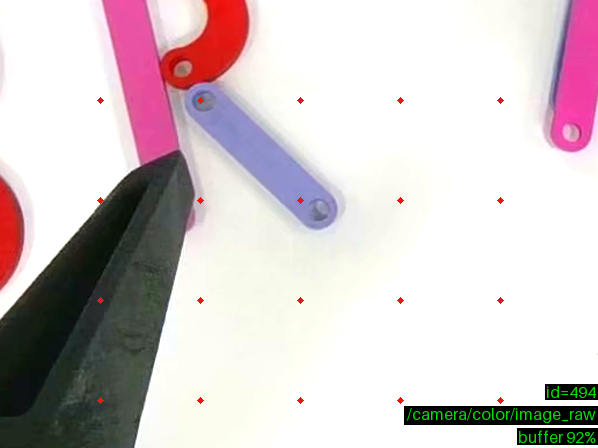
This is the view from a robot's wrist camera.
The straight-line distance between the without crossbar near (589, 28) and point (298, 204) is 0.16 m.
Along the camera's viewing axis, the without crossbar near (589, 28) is 0.34 m out.
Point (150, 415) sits 0.34 m from the camera.
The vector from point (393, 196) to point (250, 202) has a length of 0.07 m.
